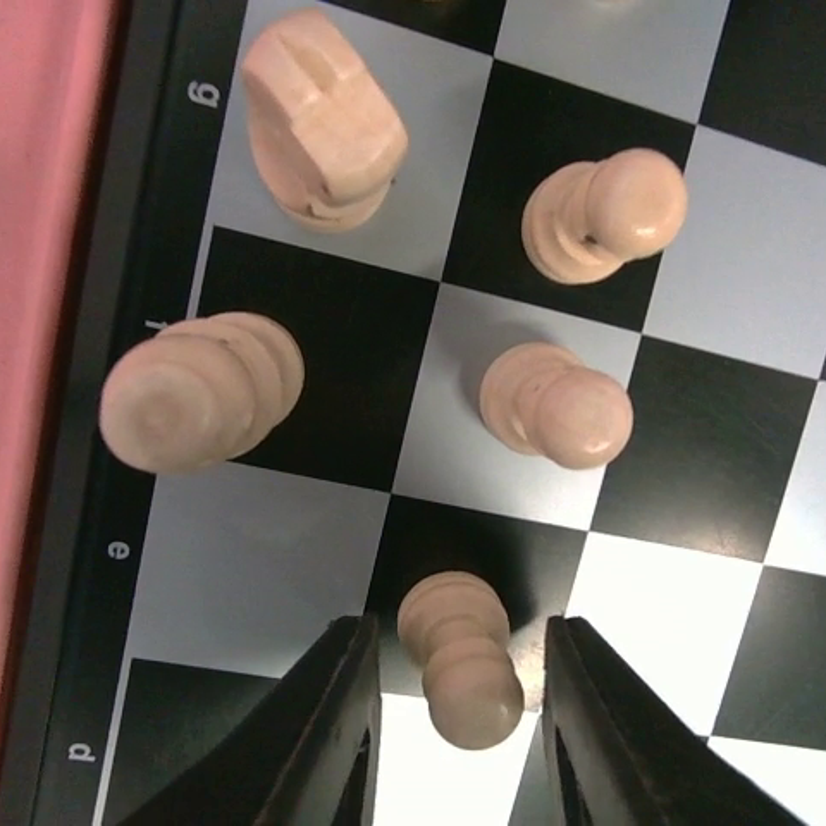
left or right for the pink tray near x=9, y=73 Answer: Left.
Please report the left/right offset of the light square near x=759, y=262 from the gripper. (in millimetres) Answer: 45mm to the right.
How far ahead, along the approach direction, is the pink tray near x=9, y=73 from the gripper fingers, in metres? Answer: 0.03m.
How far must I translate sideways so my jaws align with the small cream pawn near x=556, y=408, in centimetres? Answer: 1cm to the right.
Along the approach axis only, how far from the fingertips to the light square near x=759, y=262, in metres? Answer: 0.03m.
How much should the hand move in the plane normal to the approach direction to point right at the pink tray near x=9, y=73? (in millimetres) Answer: 65mm to the left, then 76mm up.
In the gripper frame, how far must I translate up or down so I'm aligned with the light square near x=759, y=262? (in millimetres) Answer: 49mm up.
